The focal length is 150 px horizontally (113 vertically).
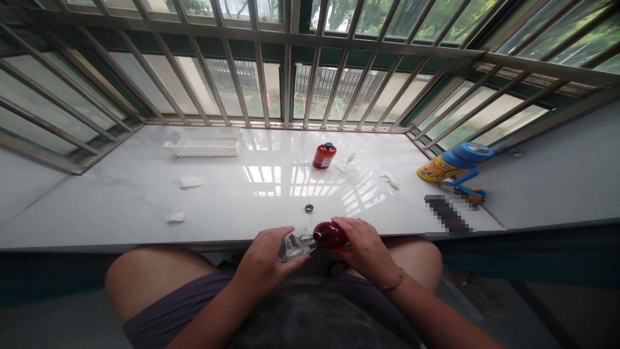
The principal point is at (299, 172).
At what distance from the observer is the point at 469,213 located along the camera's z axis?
0.558 metres

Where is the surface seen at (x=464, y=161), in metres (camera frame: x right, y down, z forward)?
(0.543, -0.049, 0.493)

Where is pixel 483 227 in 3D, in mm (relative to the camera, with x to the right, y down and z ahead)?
(658, 261, 537)

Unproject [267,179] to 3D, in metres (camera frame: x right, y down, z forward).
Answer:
(-0.308, 0.086, 1.385)

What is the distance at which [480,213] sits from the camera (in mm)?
551

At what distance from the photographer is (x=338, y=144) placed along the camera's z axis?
85.5 cm

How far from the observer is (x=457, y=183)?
54.7cm

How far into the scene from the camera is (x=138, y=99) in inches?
26.79

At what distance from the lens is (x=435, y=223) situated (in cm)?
53.8

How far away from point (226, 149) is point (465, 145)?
0.830 meters

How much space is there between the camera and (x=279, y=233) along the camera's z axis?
29.8 centimetres

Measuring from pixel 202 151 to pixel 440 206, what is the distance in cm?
93.8

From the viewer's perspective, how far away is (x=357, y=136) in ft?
2.725

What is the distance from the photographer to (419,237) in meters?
0.527
